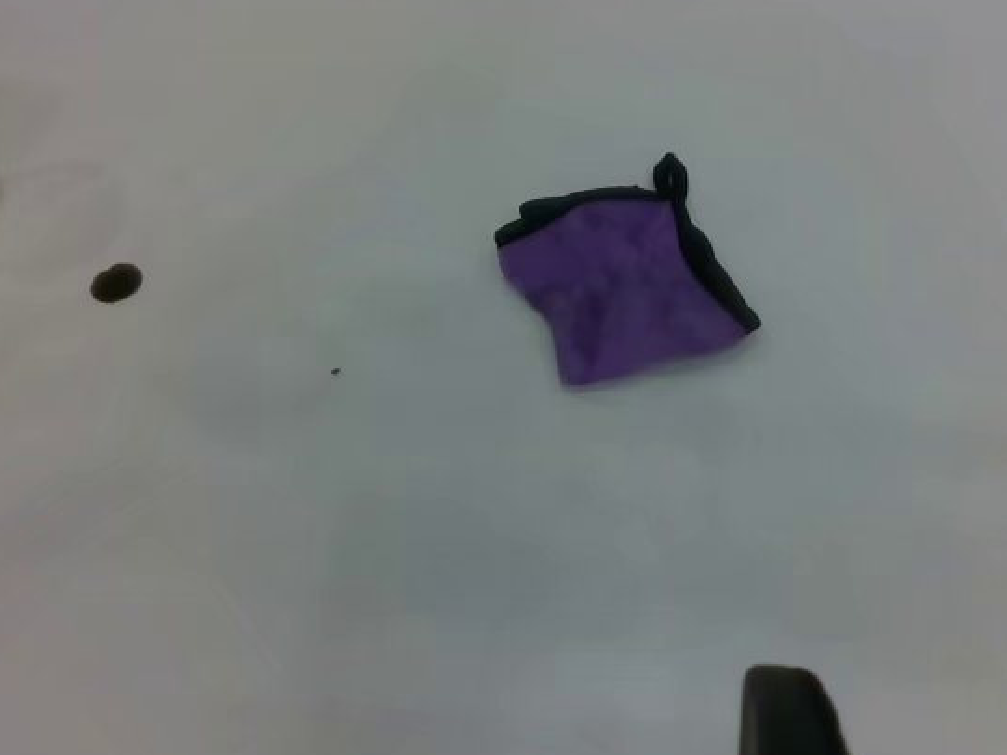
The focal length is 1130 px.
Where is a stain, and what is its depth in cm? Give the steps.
Position in the image: (118, 281)
Opposite edges: (92, 295), (140, 271)
Apparent size = sqrt((140 - 92)**2 + (295 - 271)**2) = 54 px
Physical size ~ 2.9 cm
Depth = focal length * physical size / apparent size = 1130 * 2.9 / 54 = 60.7 cm
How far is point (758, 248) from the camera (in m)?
0.612
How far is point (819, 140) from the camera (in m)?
0.652
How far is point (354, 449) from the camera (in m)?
0.564
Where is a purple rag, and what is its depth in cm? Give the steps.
Position in the image: (626, 281)
Opposite edges: (543, 316), (704, 237)
Apparent size = sqrt((704 - 543)**2 + (316 - 237)**2) = 179 px
Physical size ~ 9.7 cm
Depth = focal length * physical size / apparent size = 1130 * 9.7 / 179 = 61.2 cm
